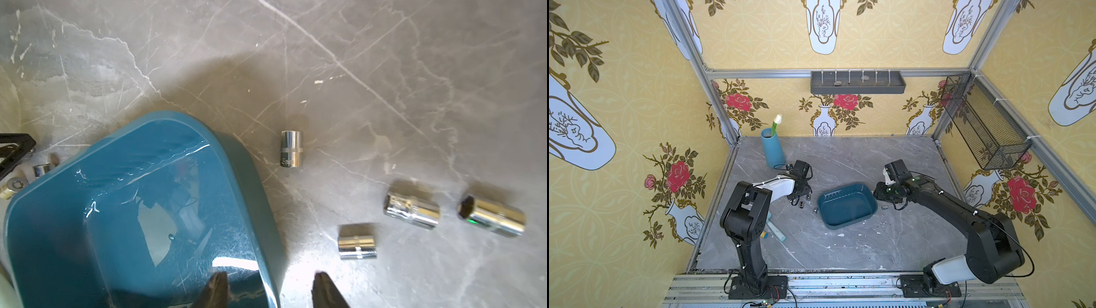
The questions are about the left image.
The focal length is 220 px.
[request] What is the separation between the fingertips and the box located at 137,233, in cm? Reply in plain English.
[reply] That's about 19.3 cm.
